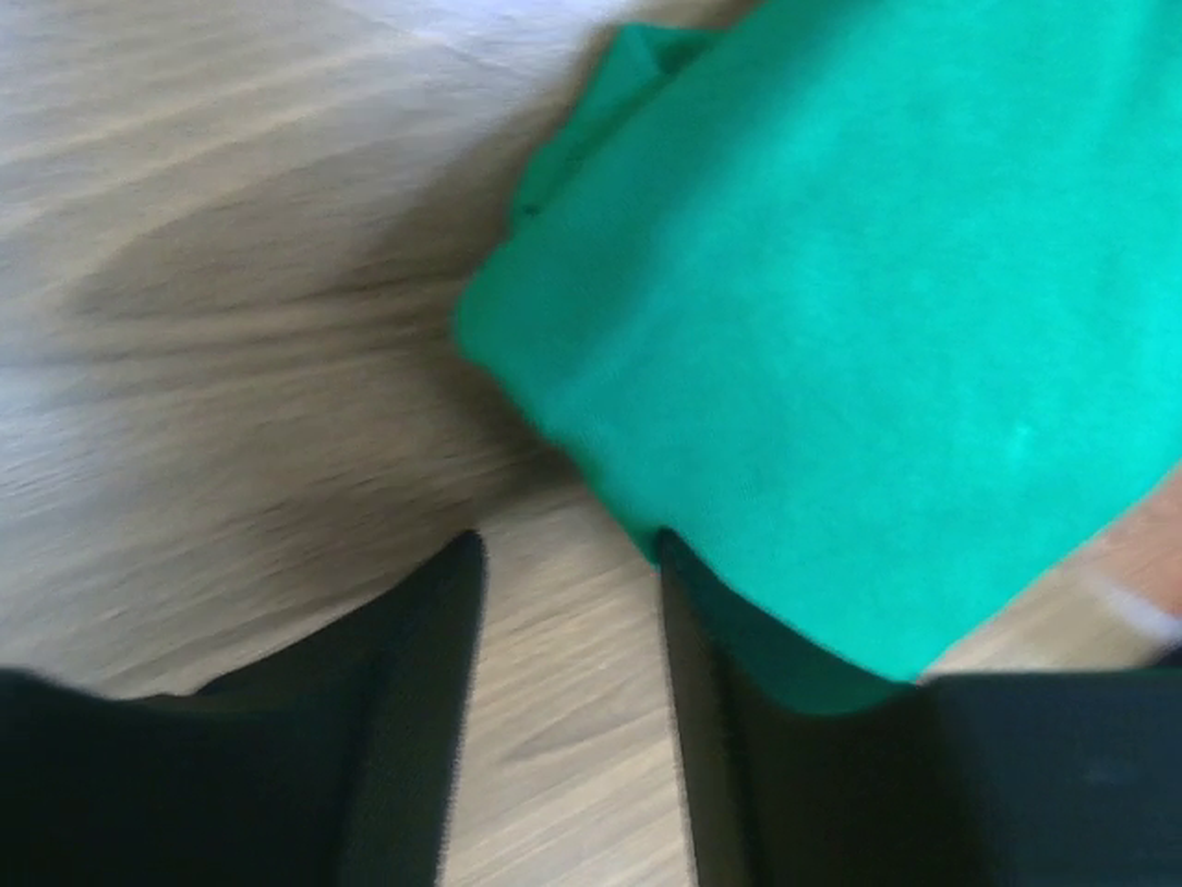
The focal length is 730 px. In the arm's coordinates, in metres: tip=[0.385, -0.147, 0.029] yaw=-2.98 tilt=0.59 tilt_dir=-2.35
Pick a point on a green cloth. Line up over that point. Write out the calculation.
Green cloth: at (832, 291)
Where the gripper would land: (542, 516)
Error right in the image ≈ 0.043 m
Error up in the image ≈ 0.053 m
Image right, in the arm's axes = (cos(yaw), sin(yaw)) = (cos(-2.98), sin(-2.98)) = (-0.987, -0.161)
Image up, in the arm's axes = (-sin(yaw), cos(yaw)) = (0.161, -0.987)
Move = error right · image right + error up · image up = 0.043 · (-0.987, -0.161) + 0.053 · (0.161, -0.987) = (-0.034, -0.059) m
New position = tip + move = (0.385, -0.147) + (-0.034, -0.059) = (0.351, -0.206) m
Length of the move = √((-0.034)² + (-0.059)²) = 0.068 m
Already lined up (within 0.02 m)? 0.068 ≥ 0.02, so no
